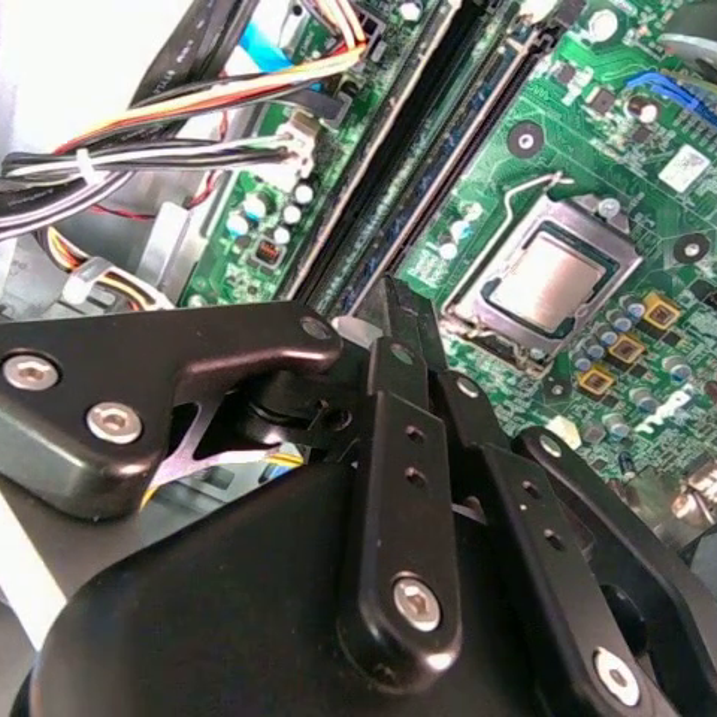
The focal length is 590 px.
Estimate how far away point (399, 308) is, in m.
0.15
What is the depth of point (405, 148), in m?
0.20
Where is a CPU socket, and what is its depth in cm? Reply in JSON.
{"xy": [548, 268], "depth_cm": 21.7}
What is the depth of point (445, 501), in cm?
8.4
